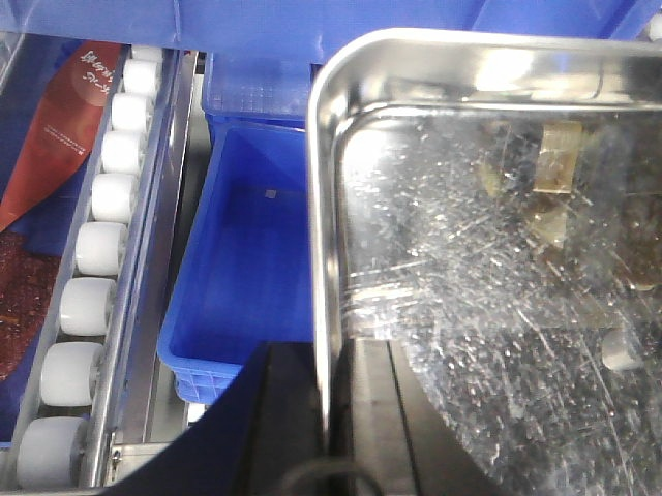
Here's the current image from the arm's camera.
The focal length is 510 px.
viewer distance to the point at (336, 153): 179 mm
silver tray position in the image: (485, 238)
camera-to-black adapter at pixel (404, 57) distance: not in the image
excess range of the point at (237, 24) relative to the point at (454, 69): 139 mm
